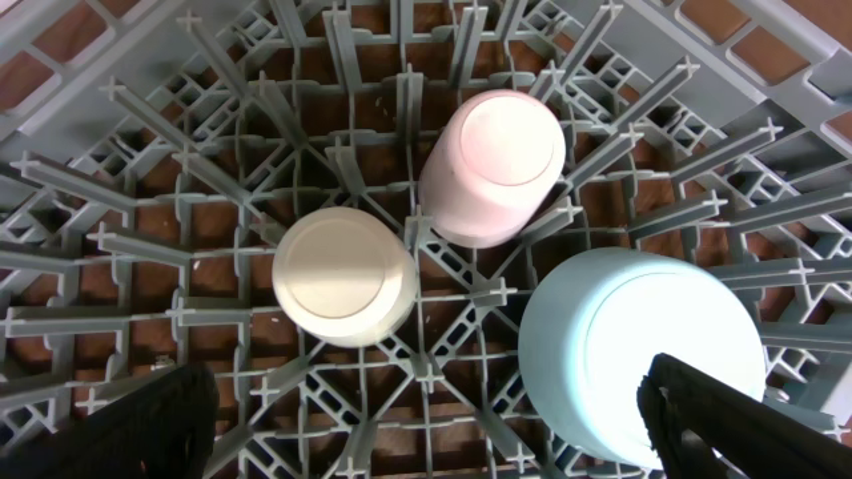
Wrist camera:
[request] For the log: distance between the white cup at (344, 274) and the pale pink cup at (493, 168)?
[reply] around 3.3 inches
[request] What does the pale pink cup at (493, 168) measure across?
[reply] around 2.2 inches
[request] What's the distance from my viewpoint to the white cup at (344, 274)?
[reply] around 7.4 inches
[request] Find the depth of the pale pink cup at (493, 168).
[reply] around 7.9 inches
